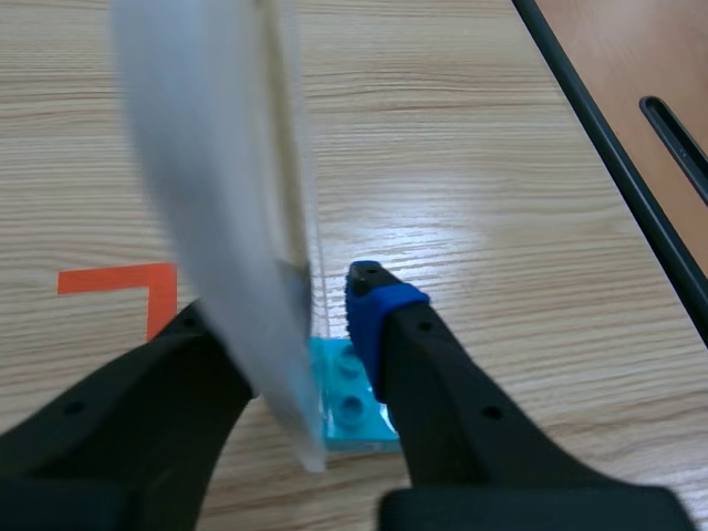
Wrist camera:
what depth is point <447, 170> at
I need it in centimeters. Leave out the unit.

22.0

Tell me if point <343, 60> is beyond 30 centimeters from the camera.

No

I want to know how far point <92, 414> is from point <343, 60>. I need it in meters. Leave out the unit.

0.231

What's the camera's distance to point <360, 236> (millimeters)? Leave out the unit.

193

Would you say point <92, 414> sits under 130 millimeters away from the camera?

Yes

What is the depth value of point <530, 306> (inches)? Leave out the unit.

7.5

